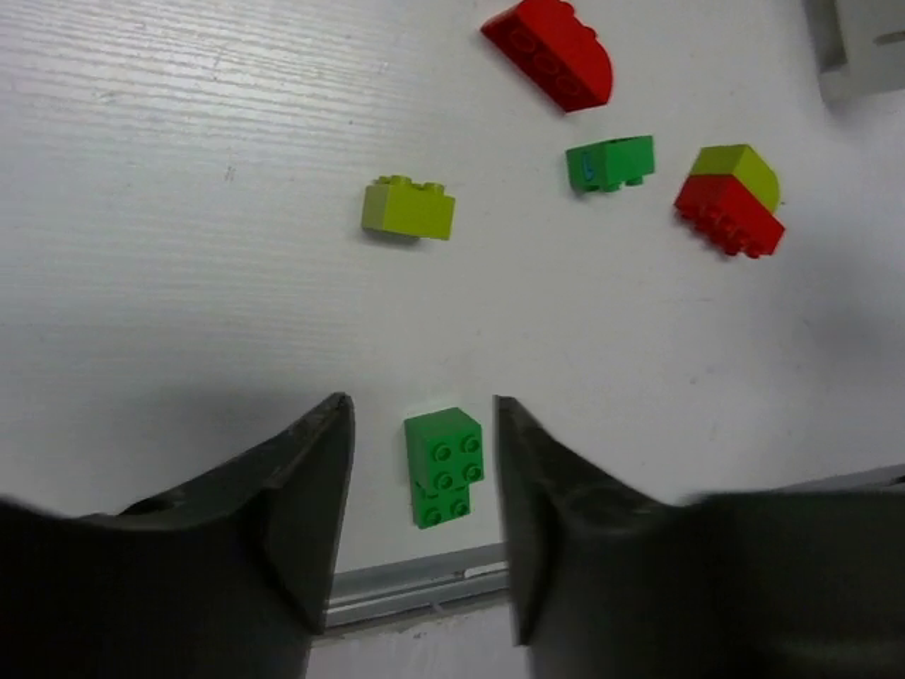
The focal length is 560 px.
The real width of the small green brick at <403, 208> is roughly 0.9 in.
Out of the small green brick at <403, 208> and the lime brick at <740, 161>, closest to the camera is the small green brick.
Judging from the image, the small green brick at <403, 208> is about 1.6 in long.
